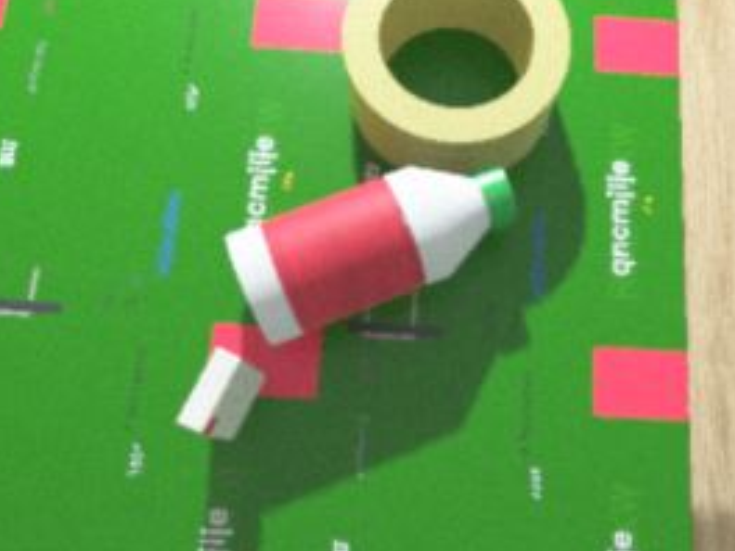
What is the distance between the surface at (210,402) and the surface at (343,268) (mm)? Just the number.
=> 78
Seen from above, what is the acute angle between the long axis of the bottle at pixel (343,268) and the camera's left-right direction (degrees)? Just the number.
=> 21
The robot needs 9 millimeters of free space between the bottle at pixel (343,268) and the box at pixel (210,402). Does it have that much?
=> Yes.
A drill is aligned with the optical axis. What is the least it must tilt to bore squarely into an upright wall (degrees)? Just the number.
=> 74
